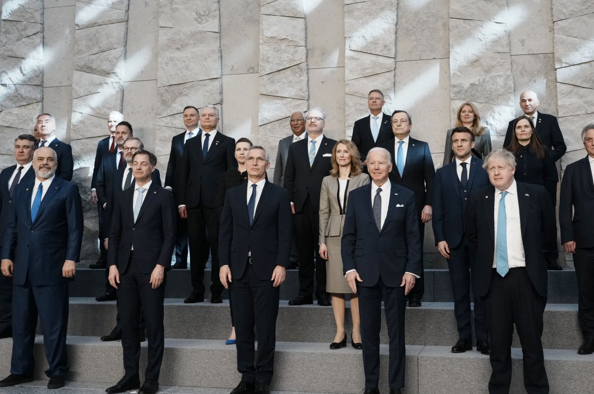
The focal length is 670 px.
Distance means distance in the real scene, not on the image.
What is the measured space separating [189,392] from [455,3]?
469 cm

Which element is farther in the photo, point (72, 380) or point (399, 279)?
point (72, 380)

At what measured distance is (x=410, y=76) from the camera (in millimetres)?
6970

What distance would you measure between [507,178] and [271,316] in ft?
5.60

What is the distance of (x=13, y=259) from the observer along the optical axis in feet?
16.7

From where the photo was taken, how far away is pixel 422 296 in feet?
16.9

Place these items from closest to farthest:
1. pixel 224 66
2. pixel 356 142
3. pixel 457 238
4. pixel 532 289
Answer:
1. pixel 532 289
2. pixel 457 238
3. pixel 356 142
4. pixel 224 66

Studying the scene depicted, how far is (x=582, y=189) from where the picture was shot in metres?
4.36

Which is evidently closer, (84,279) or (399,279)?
(399,279)

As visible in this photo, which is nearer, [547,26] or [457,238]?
[457,238]

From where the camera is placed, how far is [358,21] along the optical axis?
711 centimetres

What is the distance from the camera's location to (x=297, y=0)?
7324mm

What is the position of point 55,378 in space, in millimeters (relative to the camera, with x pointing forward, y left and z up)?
(4739, 1662, -1252)

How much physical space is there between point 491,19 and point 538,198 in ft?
11.3

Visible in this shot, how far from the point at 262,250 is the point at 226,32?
3972 millimetres

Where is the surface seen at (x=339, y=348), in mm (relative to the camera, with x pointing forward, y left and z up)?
(4610, -293, -1033)

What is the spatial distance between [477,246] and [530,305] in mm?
528

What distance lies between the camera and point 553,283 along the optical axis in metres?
5.15

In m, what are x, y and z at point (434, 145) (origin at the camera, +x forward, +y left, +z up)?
(6.88, -1.43, 0.53)

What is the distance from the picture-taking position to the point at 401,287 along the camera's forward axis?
4.10 m

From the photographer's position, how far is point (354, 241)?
4.26 m

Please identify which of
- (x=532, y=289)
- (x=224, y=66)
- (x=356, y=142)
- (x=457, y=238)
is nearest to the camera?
(x=532, y=289)

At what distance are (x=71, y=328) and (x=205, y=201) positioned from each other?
150 centimetres
